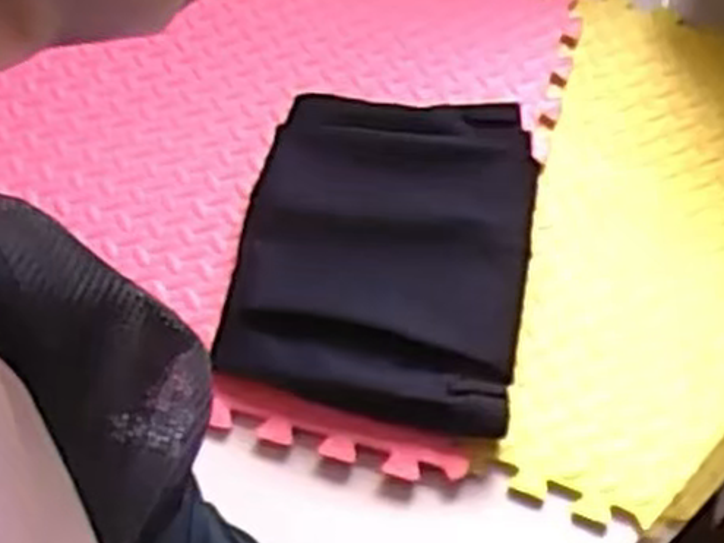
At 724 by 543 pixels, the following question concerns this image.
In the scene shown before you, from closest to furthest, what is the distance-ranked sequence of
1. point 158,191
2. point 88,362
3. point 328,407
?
point 88,362, point 328,407, point 158,191

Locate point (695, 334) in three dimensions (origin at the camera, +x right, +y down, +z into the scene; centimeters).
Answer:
(32.0, 6.0, 105.0)

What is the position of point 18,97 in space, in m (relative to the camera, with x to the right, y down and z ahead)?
(-0.379, -0.192, 1.224)

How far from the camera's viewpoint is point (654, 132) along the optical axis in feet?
3.949

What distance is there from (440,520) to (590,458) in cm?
14.6

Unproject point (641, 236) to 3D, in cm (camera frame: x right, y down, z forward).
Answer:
(28.7, -3.6, 112.3)

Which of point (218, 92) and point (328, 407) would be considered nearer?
point (328, 407)

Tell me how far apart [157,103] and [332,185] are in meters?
0.242

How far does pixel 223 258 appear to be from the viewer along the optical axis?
44.45 inches

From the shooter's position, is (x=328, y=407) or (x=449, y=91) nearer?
(x=328, y=407)

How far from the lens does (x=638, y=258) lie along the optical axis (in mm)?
1109

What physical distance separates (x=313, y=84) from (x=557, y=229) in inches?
12.78

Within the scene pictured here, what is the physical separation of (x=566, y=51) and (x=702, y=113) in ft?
0.550

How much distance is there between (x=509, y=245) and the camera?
1.075m

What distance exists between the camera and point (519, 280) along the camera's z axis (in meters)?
1.067

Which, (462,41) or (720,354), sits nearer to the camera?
(720,354)

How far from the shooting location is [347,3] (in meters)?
1.305

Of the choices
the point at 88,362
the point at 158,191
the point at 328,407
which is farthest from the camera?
the point at 158,191

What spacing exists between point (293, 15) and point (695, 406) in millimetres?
646

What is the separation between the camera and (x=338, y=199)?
3.609 feet

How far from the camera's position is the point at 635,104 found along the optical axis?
122.2 cm

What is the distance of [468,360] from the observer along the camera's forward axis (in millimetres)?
1016

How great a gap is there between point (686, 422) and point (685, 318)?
0.360 feet
